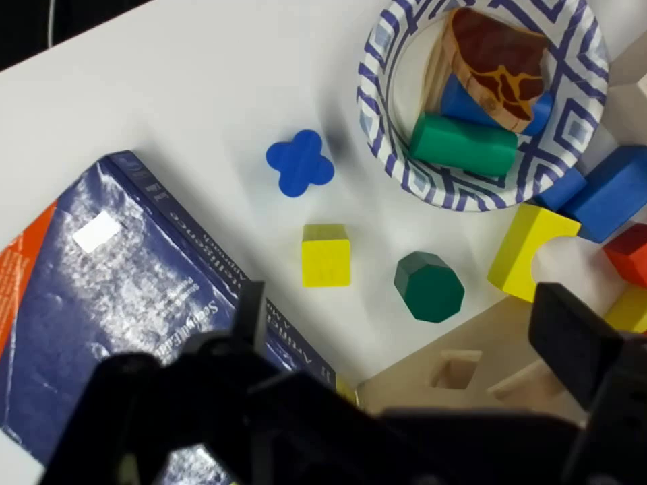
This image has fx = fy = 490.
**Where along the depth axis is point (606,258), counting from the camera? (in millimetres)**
369

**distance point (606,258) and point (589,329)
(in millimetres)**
276

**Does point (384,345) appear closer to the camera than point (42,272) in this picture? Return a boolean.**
False

